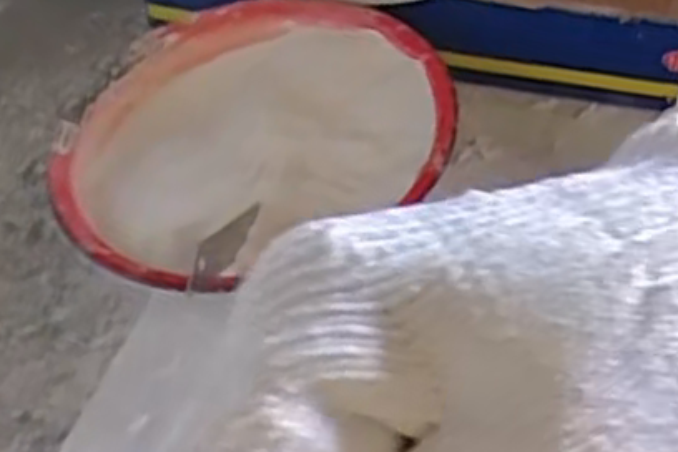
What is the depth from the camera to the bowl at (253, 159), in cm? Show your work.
Edges: (60, 229), (438, 54)
Physical size across the line of sight: about 18.5 cm
Apparent size = sqrt((438 - 60)^2 + (229 - 54)^2) = 417 px
Focal length: about 1120 px
Distance from the camera = focal length * physical size / apparent size = 1120 * 18.5 / 417 = 49.7 cm
